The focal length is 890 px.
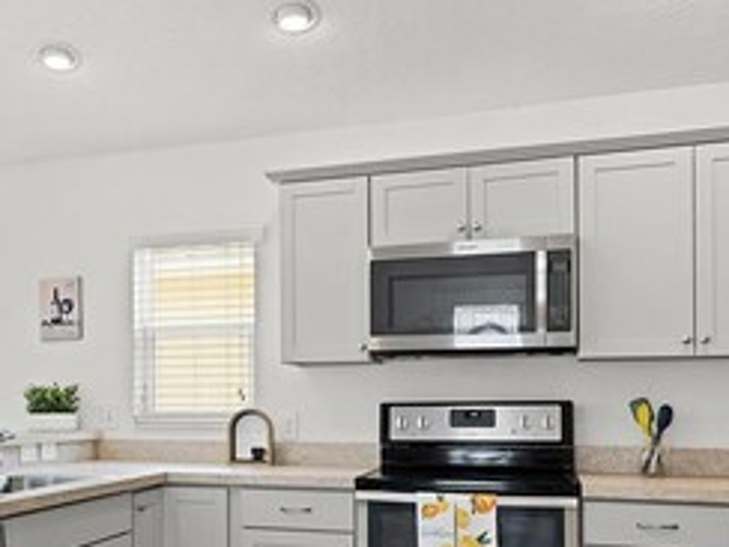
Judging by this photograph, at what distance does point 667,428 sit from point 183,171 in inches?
99.2

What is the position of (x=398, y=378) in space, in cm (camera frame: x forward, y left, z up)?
(418, -13, -49)

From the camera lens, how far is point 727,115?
4.20 metres

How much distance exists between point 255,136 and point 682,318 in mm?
2079

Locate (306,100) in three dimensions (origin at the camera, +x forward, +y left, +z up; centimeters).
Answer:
(425, 30, 76)

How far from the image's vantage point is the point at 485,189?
154 inches

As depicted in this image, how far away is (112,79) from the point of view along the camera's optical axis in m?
4.03

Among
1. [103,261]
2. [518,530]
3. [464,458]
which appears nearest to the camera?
[518,530]

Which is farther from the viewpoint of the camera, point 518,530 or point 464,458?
point 464,458

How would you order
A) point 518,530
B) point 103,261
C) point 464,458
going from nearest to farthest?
point 518,530 → point 464,458 → point 103,261

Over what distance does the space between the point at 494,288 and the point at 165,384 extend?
170cm

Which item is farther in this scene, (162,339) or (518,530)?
(162,339)

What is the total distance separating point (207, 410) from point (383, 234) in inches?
49.5

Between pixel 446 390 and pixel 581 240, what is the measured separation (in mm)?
832

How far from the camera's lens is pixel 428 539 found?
10.8 feet

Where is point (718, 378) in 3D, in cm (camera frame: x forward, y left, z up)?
(397, -138, -46)

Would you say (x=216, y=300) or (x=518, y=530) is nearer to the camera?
(x=518, y=530)

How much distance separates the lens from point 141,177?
4.62m

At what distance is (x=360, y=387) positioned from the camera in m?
4.22

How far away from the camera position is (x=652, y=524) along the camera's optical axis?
10.7 feet

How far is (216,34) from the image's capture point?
149 inches

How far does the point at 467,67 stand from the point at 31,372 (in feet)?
8.58

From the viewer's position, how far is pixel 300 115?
437 cm
